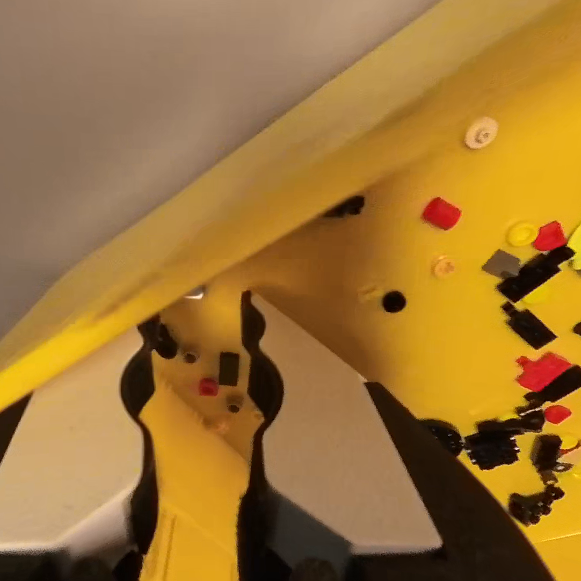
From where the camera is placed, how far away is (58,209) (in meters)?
0.14

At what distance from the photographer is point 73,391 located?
82 millimetres

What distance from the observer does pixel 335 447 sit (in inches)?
3.13

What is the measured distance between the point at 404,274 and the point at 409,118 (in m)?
0.11

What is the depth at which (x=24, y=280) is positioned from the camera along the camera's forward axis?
0.15 meters

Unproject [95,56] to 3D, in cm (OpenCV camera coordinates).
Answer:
(-5.6, -6.6, 12.2)

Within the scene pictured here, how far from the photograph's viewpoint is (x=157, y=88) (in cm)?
12.8

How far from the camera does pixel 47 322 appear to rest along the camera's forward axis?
0.10m

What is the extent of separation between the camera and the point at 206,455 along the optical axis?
0.18 m

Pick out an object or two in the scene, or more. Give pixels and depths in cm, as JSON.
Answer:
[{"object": "yellow tray", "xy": [333, 181], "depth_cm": 5.2}]

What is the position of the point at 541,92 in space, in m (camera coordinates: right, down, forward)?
(0.063, -0.051, 0.137)

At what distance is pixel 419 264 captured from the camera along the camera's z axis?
160mm

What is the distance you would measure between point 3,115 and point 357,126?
0.416 ft
